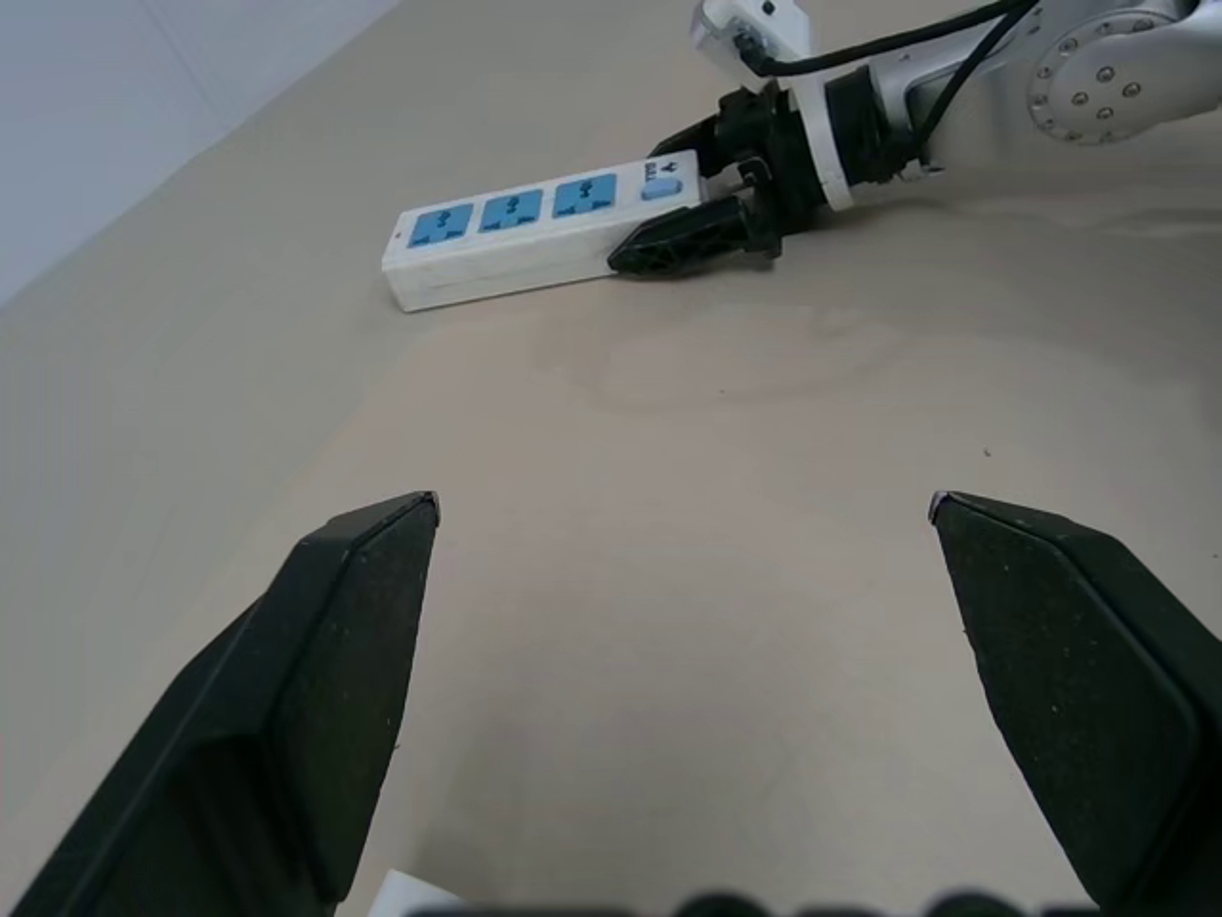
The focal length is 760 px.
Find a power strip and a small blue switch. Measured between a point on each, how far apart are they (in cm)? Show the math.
Power strip: at (545, 234), depth ≈ 38.9 cm
Small blue switch: at (655, 190), depth ≈ 37.7 cm
Offset across the image ≈ 5.9 cm
Depth offset = 38.9 - 37.7 = 1.2 cm
Distance = √(offset across the image² + depth offset²) = √(5.9² + 1.2²) = 6.0 cm
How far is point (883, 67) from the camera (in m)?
0.319
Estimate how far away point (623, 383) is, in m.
0.339
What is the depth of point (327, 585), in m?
0.071
